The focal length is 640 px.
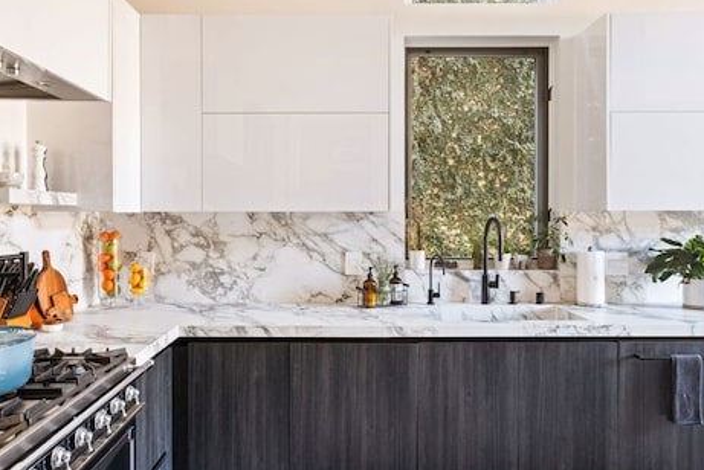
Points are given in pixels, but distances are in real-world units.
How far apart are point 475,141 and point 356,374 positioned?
146 cm

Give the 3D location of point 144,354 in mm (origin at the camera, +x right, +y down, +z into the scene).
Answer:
(-703, 405, 2170)

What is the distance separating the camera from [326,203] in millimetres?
2916

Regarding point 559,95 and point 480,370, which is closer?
point 480,370

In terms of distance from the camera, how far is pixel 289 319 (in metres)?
2.74

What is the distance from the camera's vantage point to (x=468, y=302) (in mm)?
3279

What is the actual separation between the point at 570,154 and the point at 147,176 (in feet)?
6.79

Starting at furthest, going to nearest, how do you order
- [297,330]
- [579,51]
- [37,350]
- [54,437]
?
[579,51] → [297,330] → [37,350] → [54,437]

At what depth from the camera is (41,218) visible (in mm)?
2691

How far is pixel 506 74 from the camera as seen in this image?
340cm

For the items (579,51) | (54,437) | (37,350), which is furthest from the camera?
(579,51)

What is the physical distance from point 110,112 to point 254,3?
1064 mm

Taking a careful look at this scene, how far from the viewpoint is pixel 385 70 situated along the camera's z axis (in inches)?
114

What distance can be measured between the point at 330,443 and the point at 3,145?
5.77 ft

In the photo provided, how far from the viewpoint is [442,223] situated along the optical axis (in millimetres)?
3411

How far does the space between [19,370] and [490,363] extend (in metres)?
1.76

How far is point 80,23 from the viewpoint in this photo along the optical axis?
1953mm

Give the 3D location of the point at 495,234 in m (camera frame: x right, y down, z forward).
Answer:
(0.76, -0.01, 3.41)

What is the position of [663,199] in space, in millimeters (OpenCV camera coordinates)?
(1394, -162, 2902)

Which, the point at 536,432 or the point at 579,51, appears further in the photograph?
the point at 579,51

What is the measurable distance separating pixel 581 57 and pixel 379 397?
189cm

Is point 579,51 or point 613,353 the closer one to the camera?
point 613,353

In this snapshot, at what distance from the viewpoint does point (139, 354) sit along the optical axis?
2.13m
